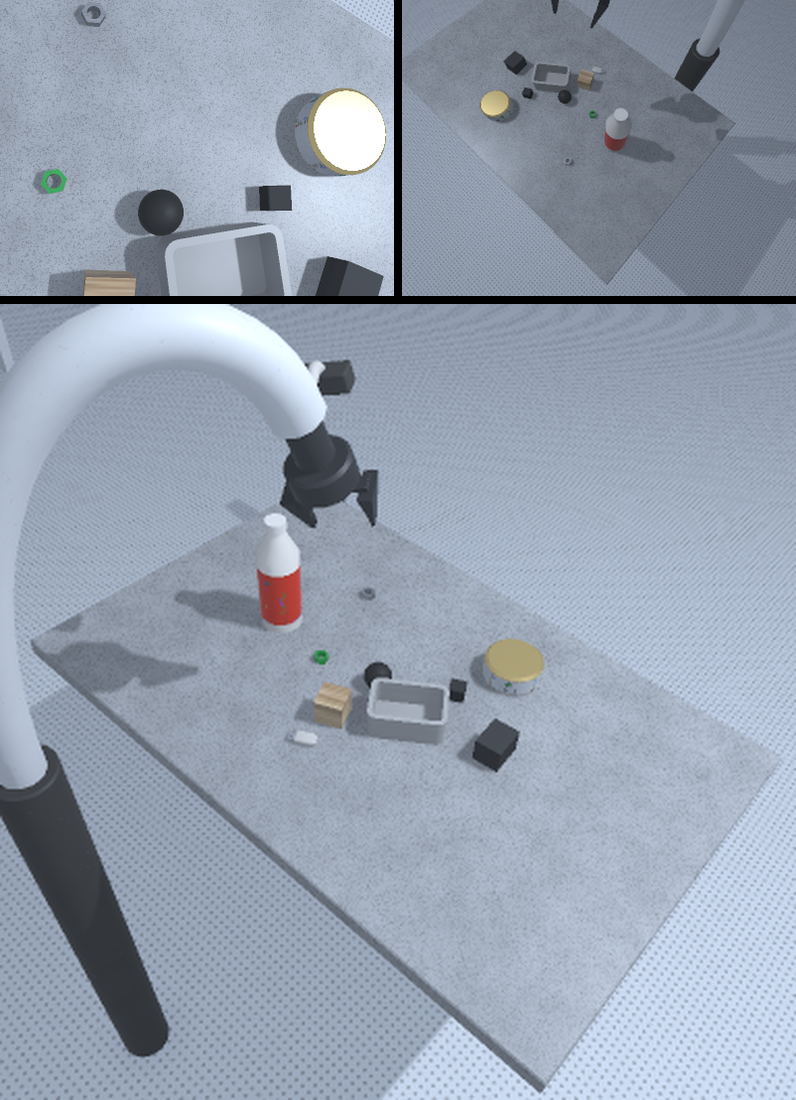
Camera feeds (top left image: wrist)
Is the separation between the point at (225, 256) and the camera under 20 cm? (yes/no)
No
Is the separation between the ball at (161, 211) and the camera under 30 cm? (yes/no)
No
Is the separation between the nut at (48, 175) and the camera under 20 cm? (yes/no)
No
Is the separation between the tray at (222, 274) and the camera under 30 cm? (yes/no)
No
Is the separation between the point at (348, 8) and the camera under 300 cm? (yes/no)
Yes
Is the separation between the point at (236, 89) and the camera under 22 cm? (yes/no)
No
